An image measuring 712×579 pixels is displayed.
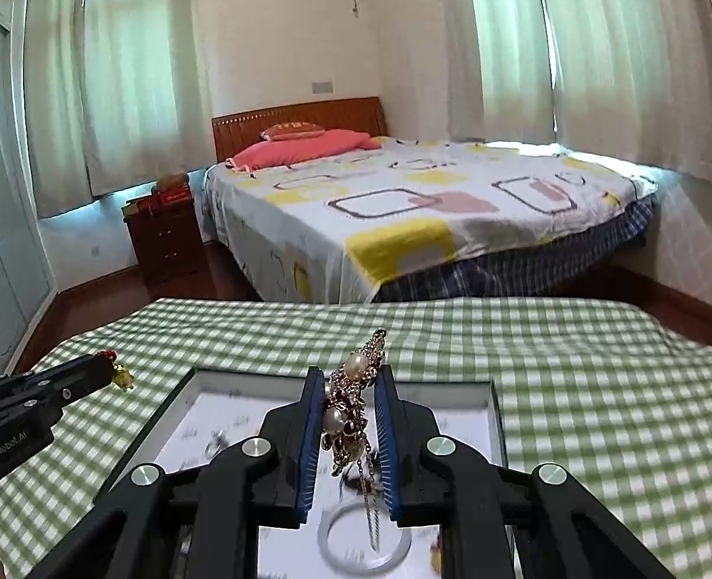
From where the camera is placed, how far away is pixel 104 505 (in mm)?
47

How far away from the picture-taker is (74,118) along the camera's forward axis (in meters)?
1.606

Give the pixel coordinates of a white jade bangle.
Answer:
[365,548]

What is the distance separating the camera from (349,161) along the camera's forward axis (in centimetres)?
174.8

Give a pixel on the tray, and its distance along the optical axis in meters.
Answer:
(494,427), 0.286 meters

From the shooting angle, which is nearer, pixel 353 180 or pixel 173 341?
pixel 173 341

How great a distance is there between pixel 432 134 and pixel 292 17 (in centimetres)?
143.5

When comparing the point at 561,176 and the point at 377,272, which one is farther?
the point at 561,176

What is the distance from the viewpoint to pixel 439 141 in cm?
224.9

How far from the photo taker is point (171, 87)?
6.334 feet

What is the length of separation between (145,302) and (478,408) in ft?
6.614

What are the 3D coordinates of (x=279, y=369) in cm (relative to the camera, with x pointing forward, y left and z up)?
(43.1, 9.4, -9.8)

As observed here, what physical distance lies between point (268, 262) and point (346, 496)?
2.898ft

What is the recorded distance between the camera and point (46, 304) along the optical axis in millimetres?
1777

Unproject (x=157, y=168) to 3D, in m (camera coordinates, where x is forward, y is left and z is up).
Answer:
(2.069, 1.317, 0.807)

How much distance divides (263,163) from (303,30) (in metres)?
1.303

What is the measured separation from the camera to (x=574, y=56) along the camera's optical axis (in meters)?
1.163

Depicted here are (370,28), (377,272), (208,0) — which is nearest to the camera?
(377,272)

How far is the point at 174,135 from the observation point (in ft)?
6.748
